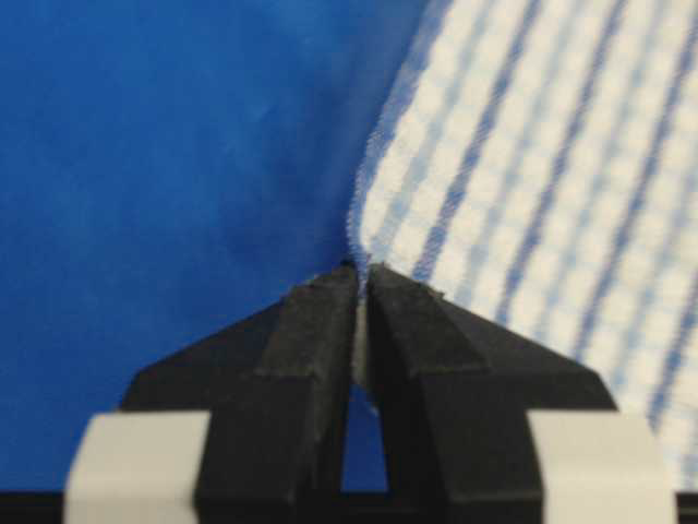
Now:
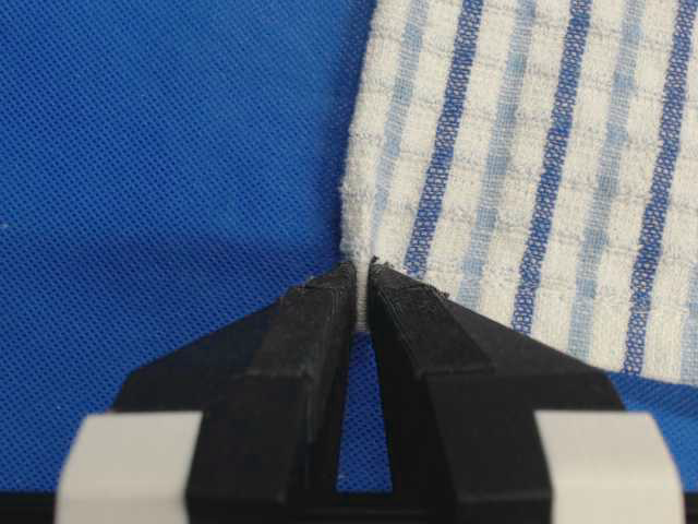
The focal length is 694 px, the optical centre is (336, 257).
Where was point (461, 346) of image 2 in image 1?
on the gripper
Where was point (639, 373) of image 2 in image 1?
out of view
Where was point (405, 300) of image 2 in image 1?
on the gripper
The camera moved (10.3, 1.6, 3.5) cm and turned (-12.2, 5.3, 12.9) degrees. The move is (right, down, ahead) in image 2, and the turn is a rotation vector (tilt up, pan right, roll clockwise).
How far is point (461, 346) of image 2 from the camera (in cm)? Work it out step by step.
Same point in image 1: it moves with the camera, so can't triangulate
Depth by eye: about 9.3 cm
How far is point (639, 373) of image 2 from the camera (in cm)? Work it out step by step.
Same point in image 1: out of view, so can't triangulate
Depth by eye: about 17.7 cm
